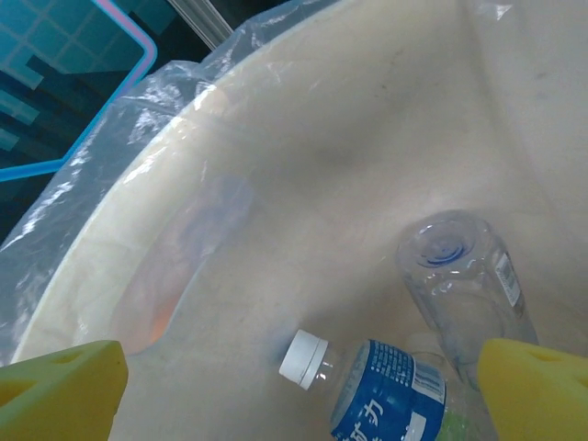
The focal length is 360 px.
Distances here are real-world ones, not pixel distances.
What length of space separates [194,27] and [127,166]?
0.468 meters

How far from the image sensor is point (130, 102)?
120 mm

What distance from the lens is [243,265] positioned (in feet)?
0.529

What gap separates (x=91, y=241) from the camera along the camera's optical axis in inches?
5.03

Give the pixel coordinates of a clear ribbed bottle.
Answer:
(468,280)

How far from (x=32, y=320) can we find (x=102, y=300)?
2.2 cm

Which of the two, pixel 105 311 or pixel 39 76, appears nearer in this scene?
pixel 105 311

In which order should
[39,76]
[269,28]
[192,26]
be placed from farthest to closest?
[192,26]
[39,76]
[269,28]

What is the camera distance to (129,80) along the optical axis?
49.9 centimetres

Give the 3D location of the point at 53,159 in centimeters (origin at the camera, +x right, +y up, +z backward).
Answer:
(-33.7, 9.0, -49.7)

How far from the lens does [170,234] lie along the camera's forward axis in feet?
0.468

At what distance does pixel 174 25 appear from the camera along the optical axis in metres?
0.495

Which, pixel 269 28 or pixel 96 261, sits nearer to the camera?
pixel 269 28

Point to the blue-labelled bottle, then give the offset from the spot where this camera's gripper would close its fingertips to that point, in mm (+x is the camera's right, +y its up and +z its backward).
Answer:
[390,397], offset (50, -59, -100)

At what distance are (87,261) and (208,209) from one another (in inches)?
1.85

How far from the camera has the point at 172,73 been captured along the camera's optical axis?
0.389 ft

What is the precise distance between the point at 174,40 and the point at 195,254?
465mm

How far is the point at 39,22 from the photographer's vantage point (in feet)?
1.353

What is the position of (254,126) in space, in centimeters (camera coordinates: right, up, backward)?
(-1.4, 3.5, -12.8)
